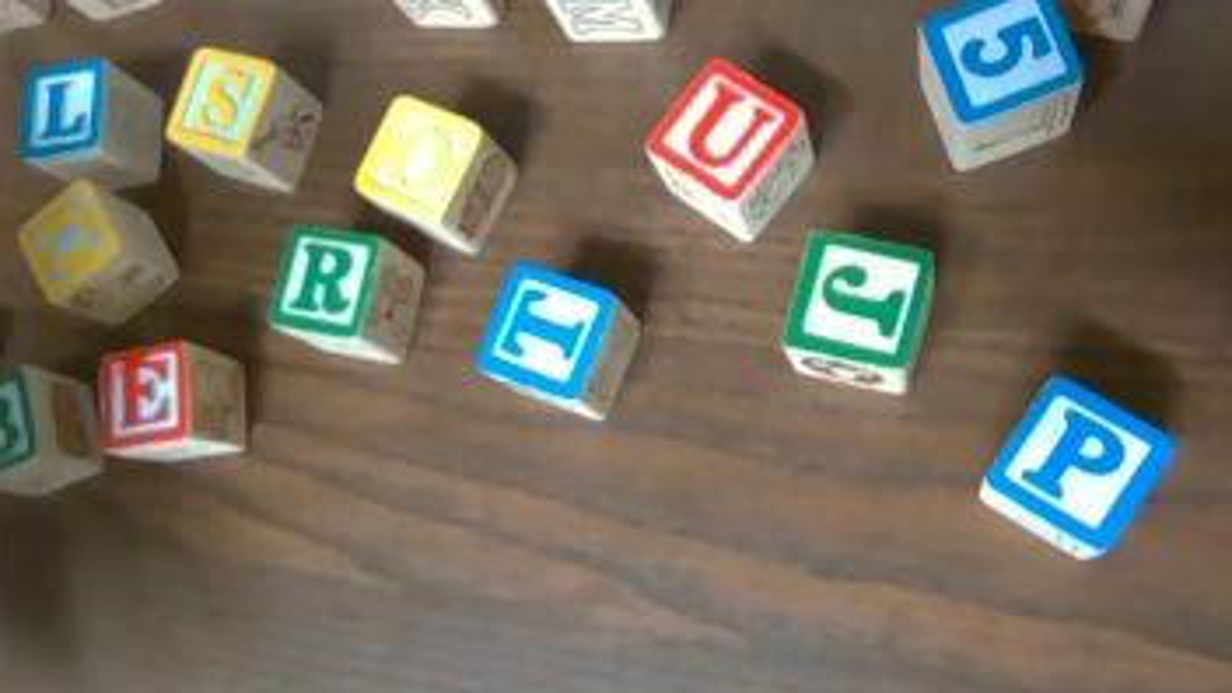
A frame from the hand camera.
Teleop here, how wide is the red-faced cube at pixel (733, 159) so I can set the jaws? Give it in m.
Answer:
0.036
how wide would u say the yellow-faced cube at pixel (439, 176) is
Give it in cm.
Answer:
4.1
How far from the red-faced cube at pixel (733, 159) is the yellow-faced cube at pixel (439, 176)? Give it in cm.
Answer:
8.0
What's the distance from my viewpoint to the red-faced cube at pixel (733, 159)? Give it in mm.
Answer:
285
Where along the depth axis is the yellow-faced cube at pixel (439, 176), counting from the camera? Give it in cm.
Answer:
30.9
